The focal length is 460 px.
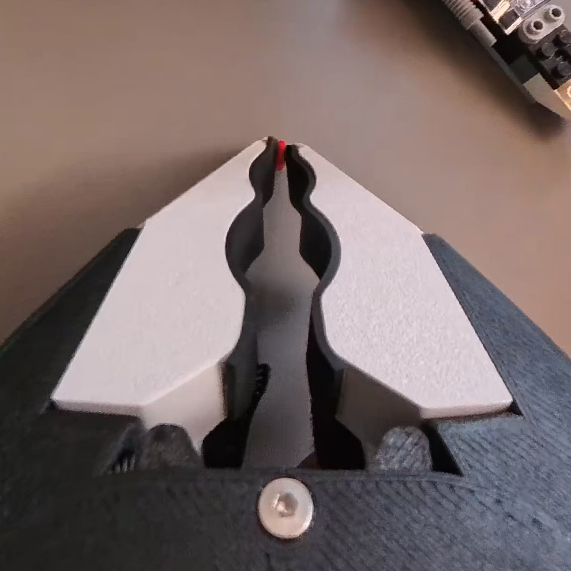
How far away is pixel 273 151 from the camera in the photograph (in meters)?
0.13

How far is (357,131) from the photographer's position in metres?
0.15

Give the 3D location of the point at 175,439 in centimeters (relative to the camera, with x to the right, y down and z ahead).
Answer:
(-1.4, 1.8, 6.5)

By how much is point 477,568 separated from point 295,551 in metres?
0.02

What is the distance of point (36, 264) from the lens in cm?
15.2

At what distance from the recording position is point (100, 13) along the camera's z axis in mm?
152

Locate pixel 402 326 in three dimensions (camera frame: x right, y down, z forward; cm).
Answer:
(1.9, 0.6, 8.0)

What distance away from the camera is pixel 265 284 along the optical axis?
0.15m

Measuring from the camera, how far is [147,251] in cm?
9.1

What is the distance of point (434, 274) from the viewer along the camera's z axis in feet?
0.29

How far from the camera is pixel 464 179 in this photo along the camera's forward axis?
0.508ft

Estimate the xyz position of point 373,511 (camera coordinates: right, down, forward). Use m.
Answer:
(0.010, 0.023, 0.057)

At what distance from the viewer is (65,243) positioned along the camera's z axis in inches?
6.01
